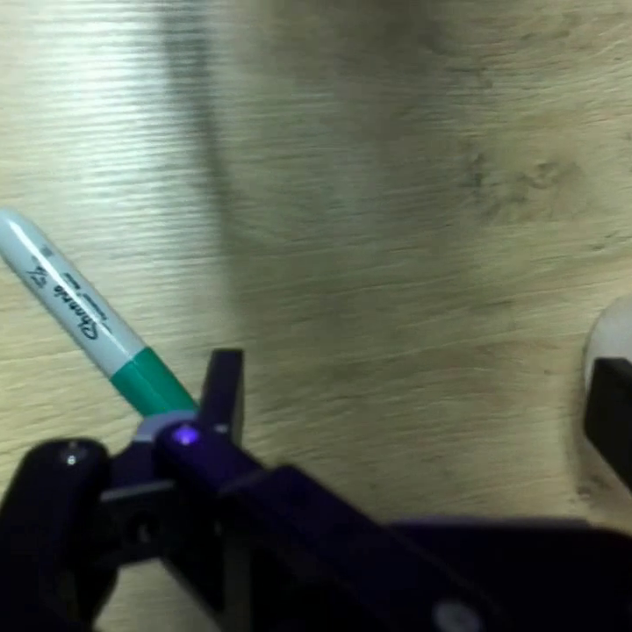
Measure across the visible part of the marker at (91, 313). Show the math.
Physical span ≈ 2.2 cm
Opposite edges: (69, 333), (106, 301)
Span in pixels = √((106 − 69)² + (333 − 301)²) = 49 px
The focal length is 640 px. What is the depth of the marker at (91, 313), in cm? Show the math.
Depth = focal length × physical span / span in pixels = 640 × 2.2 / 49 = 28.7 cm
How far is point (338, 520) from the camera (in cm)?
8.8
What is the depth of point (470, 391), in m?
0.324
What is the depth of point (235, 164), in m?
0.312
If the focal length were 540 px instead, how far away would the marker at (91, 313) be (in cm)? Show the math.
Depth = focal length × physical span / span in pixels = 540 × 2.2 / 49 = 24.2 cm
